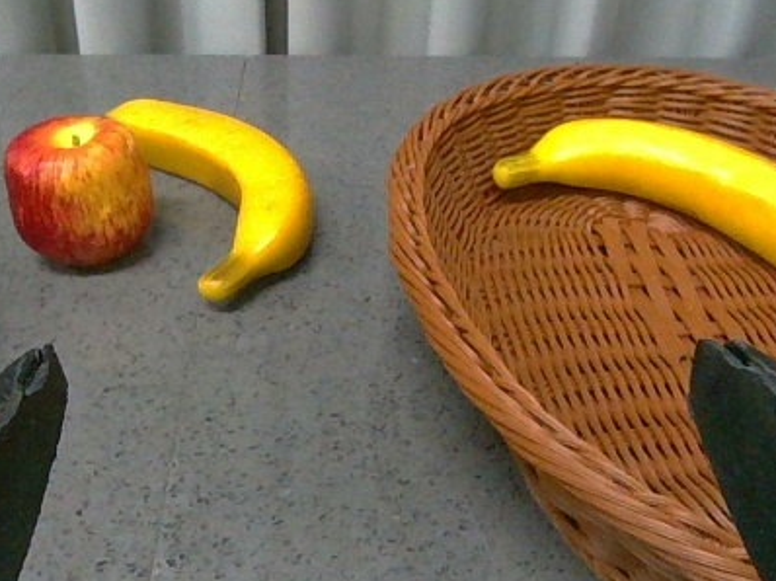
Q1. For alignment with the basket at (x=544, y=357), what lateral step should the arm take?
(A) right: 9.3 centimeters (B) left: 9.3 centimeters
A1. A

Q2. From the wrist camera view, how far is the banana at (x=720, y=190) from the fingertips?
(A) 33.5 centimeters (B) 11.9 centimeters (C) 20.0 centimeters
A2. A

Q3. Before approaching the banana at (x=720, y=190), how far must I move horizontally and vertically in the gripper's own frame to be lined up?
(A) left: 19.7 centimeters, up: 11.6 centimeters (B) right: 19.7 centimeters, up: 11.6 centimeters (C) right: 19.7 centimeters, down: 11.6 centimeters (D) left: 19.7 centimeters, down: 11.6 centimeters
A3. C

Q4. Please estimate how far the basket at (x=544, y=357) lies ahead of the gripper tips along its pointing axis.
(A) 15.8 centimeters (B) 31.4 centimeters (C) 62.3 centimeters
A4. A

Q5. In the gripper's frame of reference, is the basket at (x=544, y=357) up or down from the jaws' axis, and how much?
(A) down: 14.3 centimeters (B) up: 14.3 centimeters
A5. A

